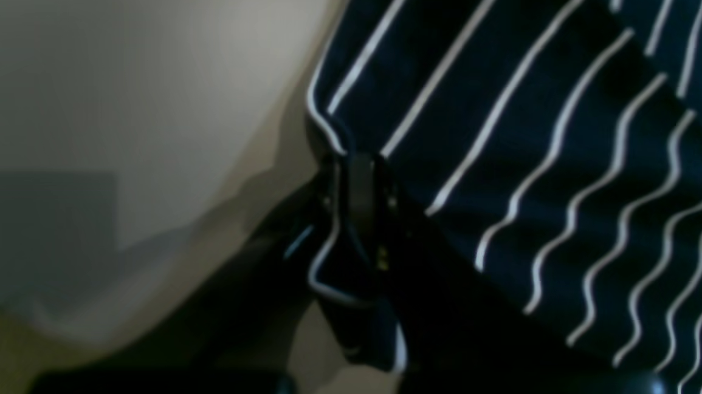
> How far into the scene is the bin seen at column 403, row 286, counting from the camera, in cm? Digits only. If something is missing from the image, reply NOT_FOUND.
NOT_FOUND
> Find the t-shirt. Give the pixel, then the depth in cm. If something is missing from the image, reply NOT_FOUND.
column 533, row 153, 13.4 centimetres
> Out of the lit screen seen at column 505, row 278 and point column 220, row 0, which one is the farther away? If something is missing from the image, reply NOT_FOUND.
NOT_FOUND
